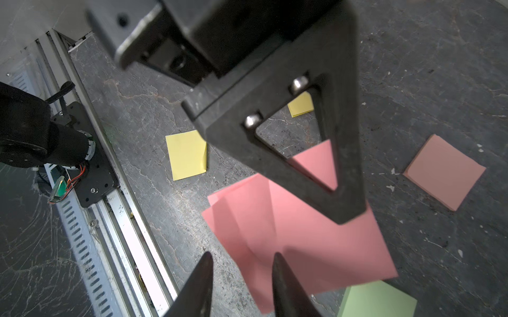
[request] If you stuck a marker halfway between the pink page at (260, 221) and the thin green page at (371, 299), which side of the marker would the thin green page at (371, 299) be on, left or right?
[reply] Right.
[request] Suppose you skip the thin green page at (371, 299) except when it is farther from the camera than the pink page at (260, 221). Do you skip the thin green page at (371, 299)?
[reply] No.
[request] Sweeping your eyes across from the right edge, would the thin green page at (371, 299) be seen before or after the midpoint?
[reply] Before.
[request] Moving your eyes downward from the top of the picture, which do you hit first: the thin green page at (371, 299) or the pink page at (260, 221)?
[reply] The pink page.
